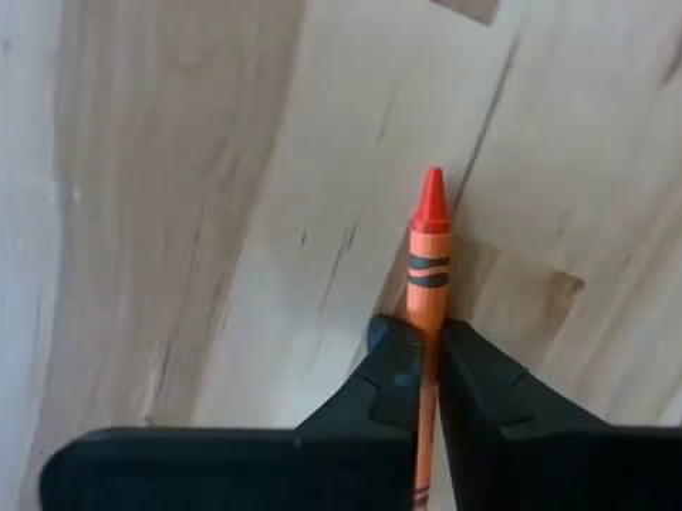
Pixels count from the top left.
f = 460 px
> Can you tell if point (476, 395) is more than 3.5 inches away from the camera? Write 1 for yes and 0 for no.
0
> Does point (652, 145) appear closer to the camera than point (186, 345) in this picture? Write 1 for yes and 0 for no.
1
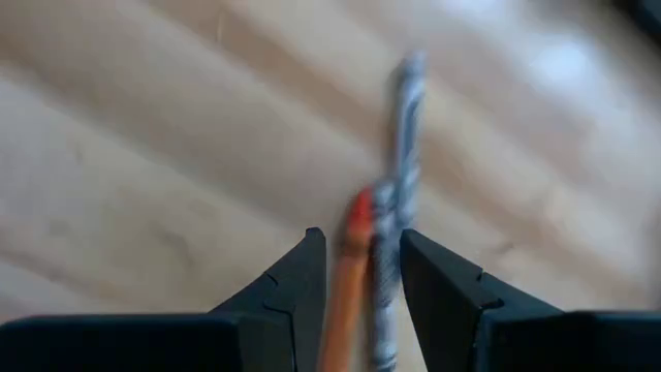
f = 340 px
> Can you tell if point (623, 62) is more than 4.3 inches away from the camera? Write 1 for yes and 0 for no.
1
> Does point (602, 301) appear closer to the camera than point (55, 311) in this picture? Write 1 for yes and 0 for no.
0
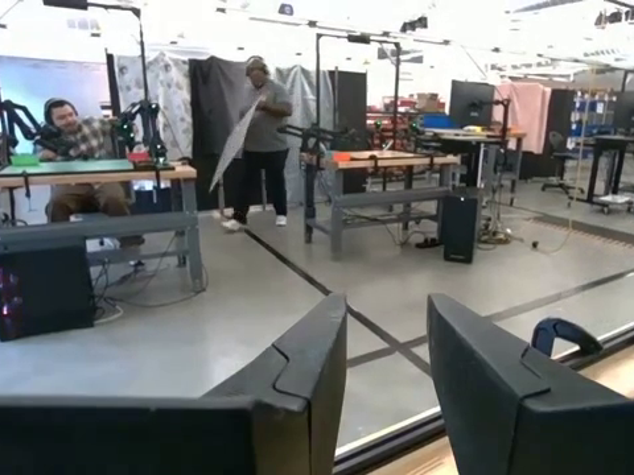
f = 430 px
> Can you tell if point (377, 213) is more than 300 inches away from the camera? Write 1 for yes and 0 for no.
0
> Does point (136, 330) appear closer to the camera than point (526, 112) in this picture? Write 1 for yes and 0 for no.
1
